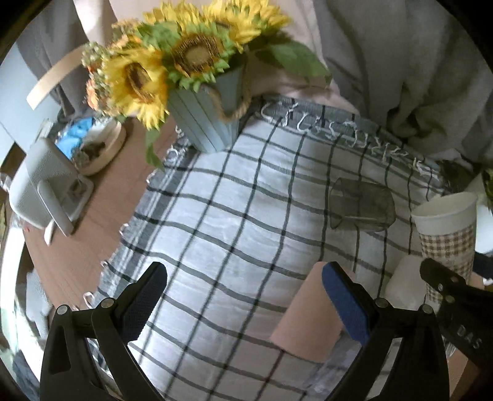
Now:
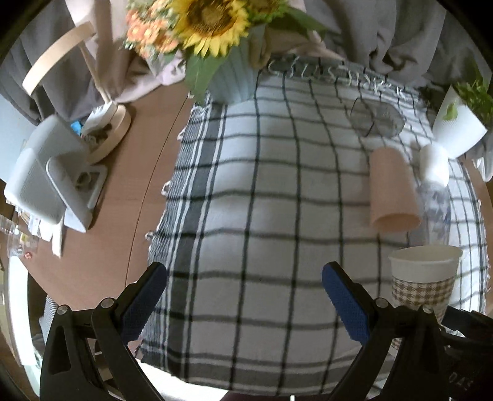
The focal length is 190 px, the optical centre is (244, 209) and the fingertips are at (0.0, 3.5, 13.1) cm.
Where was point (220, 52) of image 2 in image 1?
[153, 124]
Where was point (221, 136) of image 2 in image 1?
[178, 192]
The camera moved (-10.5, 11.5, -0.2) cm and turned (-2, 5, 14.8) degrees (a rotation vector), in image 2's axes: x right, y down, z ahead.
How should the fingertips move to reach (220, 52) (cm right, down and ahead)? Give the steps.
Match in image 1: (153, 124)
Lens distortion: too large to triangulate
Depth: about 16.3 cm
Right of the camera: about -2.7 cm
Down from the camera: about -18.2 cm
Offset = (right, down, depth) - fingertips = (-2.7, -18.2, 16.3) - (0.0, 3.5, 13.1) = (-2.7, -21.7, 3.2) cm
Between the fingers? no
